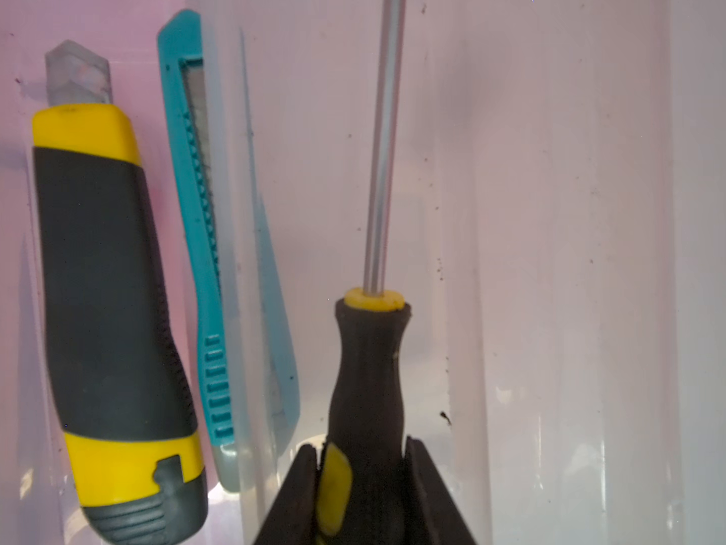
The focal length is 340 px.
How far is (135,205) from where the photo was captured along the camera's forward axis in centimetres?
11.4

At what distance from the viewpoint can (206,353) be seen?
0.392ft

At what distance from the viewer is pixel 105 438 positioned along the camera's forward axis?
109 millimetres

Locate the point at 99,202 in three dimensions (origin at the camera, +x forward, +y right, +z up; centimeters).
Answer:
(11.0, -8.7, 2.2)

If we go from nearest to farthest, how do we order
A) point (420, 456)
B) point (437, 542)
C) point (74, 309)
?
point (437, 542)
point (420, 456)
point (74, 309)

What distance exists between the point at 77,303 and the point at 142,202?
0.121ft

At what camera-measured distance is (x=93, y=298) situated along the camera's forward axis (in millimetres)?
109

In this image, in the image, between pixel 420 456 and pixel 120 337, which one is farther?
pixel 120 337

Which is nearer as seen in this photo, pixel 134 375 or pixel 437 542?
pixel 437 542

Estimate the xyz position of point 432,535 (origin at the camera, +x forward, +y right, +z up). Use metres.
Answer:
(0.063, 0.013, -0.046)

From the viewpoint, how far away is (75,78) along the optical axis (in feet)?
0.366

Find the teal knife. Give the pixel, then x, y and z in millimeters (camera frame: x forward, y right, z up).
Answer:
(206, 239), at (118, -55, 11)

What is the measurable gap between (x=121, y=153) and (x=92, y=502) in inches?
4.29

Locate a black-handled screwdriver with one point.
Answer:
[370,375]

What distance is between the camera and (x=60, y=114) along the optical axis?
109 millimetres

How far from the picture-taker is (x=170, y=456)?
0.374 feet

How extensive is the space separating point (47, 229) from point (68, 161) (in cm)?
2.2

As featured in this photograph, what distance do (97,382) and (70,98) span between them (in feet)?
0.291

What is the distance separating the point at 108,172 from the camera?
11.1 cm
